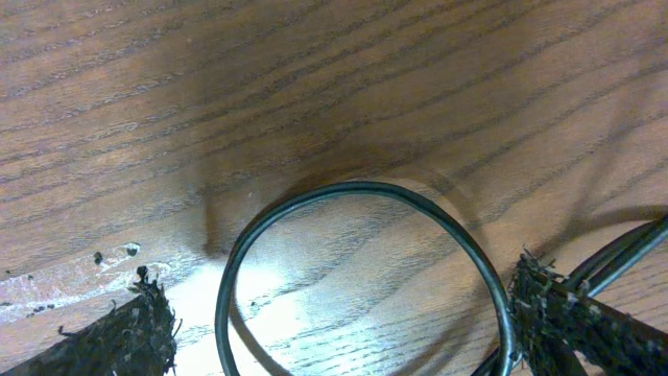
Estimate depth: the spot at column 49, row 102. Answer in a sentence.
The spot at column 49, row 102 is at a depth of 10.8 cm.
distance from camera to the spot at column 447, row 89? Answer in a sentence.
Measured from the camera, the spot at column 447, row 89 is 11.4 cm away.
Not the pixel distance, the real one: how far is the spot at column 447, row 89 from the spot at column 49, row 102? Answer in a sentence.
distance from the spot at column 447, row 89 to the spot at column 49, row 102 is roughly 13.0 cm
